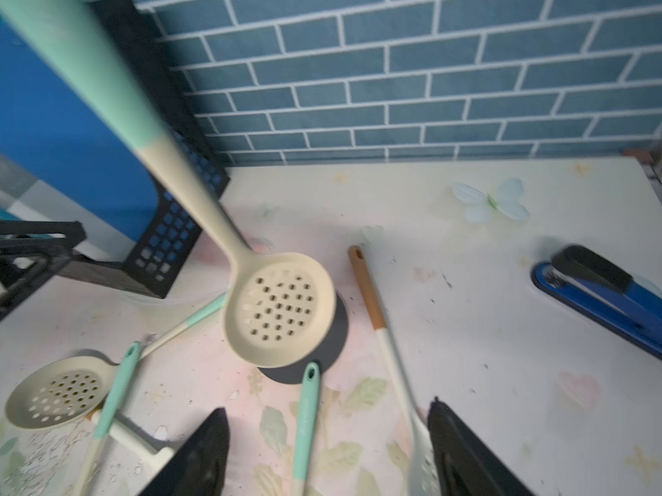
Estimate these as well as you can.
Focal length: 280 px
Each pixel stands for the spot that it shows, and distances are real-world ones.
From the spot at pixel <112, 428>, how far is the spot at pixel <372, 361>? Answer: 338 mm
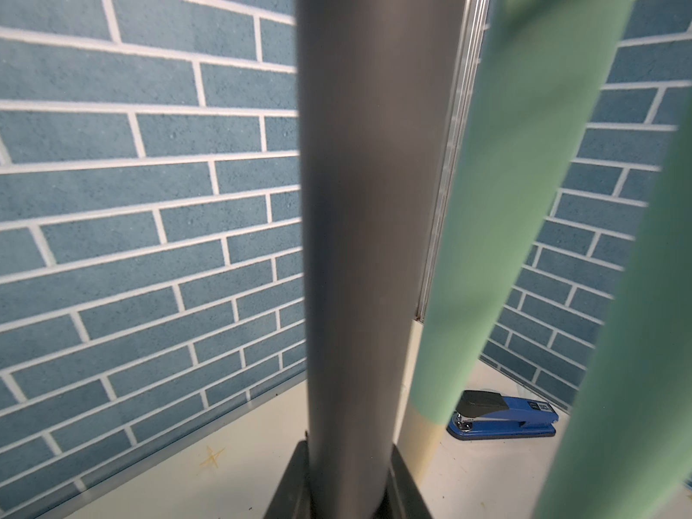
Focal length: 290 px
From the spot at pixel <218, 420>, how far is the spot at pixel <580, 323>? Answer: 578 mm
